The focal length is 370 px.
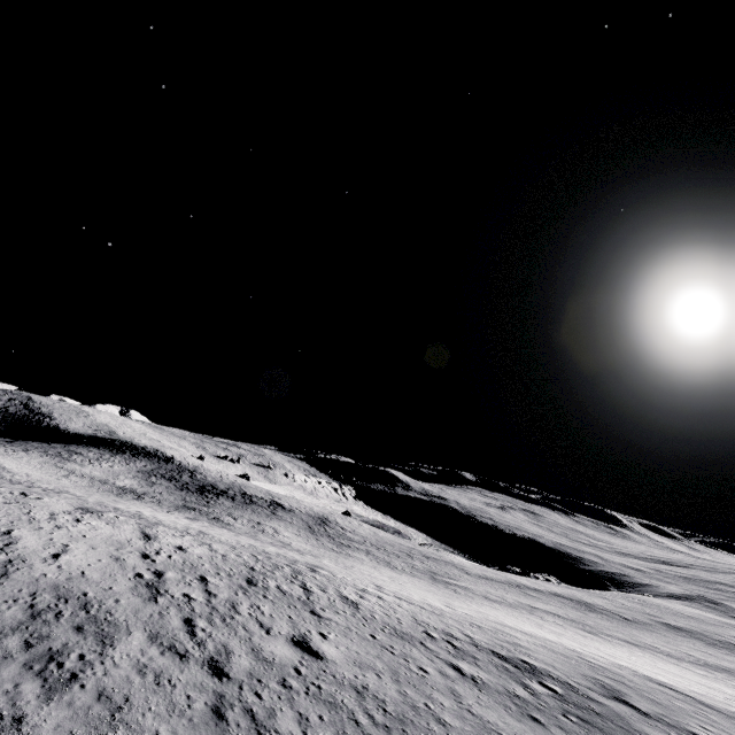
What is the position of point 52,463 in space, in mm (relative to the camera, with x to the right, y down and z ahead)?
(-46751, 14221, 54500)

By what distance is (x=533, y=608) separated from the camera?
37.0 meters

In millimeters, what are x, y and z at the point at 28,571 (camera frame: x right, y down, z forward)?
(-10843, 6513, 11742)

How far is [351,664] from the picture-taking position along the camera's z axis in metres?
11.4

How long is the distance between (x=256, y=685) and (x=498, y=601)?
34236 millimetres

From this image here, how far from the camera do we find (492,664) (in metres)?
14.2

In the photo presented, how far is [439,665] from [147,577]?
11064mm

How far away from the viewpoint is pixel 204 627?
36.9 ft

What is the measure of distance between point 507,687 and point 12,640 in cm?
1439

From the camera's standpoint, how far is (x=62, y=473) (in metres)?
50.8

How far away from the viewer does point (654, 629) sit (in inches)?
1601

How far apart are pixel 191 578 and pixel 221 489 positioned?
190 feet

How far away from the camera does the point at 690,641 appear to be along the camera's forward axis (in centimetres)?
3891

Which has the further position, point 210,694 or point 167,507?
point 167,507

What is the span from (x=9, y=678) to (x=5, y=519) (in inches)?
450

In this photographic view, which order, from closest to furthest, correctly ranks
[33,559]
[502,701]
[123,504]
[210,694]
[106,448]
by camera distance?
[210,694] < [502,701] < [33,559] < [123,504] < [106,448]

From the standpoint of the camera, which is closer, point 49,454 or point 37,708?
point 37,708

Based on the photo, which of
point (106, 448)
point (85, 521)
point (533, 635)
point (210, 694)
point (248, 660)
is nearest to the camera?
point (210, 694)

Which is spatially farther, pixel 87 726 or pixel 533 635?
pixel 533 635

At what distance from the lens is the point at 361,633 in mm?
13852

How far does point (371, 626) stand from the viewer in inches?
583

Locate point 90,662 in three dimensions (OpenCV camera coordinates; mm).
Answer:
(-6503, 6907, 8617)

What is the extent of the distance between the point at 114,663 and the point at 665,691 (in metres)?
22.4
